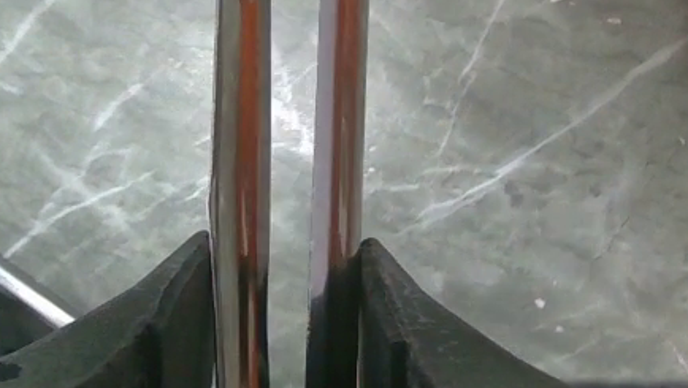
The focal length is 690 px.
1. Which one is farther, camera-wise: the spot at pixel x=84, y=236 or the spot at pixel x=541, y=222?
spot at pixel x=84, y=236
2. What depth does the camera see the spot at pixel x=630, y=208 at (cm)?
21.4
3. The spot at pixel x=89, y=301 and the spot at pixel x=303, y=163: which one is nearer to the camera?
spot at pixel x=303, y=163
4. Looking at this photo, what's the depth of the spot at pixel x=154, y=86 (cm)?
24.2
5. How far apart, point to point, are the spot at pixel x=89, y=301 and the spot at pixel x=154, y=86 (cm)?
9.9
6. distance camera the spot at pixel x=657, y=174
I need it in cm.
20.9
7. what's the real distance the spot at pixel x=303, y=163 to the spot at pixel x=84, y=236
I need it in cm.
10.0
